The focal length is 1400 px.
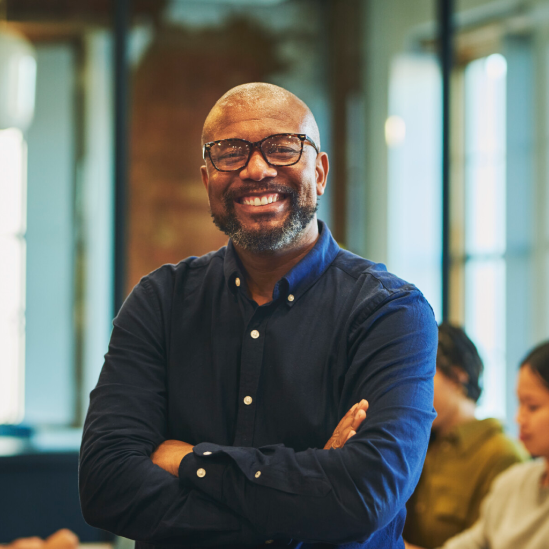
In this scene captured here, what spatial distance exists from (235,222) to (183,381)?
32 centimetres

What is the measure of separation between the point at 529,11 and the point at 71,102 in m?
2.91

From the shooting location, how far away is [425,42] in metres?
8.45

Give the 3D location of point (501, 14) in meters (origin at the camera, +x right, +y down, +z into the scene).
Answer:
(1.20, -1.38, 7.43)

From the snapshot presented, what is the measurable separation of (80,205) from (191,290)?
5634mm

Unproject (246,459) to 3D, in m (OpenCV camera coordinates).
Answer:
(-0.05, 0.30, 2.26)

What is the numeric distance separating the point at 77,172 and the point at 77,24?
3.00 ft

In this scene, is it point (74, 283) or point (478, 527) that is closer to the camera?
point (478, 527)

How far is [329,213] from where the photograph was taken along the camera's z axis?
353 inches

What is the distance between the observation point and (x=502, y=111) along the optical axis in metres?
7.54

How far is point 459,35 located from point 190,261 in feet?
17.4

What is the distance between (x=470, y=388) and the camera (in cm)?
443

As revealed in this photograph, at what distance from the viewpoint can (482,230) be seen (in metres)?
7.77

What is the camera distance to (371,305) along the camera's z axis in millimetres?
2492

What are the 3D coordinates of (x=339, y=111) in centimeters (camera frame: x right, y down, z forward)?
(42, -106, 911)

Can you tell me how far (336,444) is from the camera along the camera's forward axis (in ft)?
7.71

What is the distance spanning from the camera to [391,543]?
2.47 meters

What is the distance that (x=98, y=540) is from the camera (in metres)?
6.99

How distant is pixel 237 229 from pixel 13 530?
475 centimetres

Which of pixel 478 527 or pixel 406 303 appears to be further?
pixel 478 527

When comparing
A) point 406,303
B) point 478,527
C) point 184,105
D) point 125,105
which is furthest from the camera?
point 184,105

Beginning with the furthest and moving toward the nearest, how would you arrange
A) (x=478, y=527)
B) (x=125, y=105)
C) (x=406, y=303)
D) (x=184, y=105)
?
(x=184, y=105) → (x=125, y=105) → (x=478, y=527) → (x=406, y=303)

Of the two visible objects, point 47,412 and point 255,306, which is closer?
point 255,306
